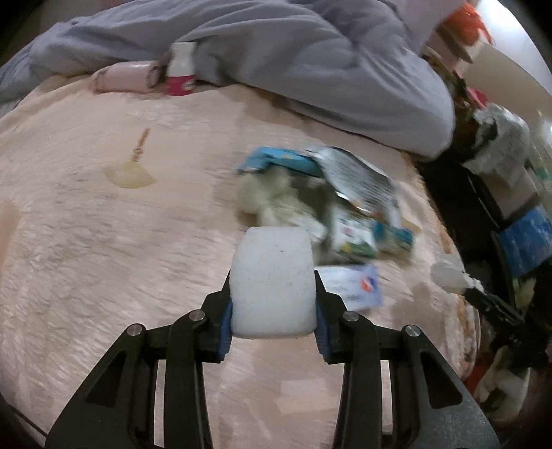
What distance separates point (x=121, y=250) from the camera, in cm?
15.8 cm

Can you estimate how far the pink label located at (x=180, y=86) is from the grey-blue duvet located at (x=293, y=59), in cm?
18.9 cm

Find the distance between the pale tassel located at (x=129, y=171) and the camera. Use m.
0.205 m

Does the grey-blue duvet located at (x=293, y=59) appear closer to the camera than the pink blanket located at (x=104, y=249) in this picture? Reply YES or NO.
NO

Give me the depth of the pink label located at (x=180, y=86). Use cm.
27.7 cm

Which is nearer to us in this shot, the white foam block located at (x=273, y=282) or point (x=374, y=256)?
the white foam block located at (x=273, y=282)

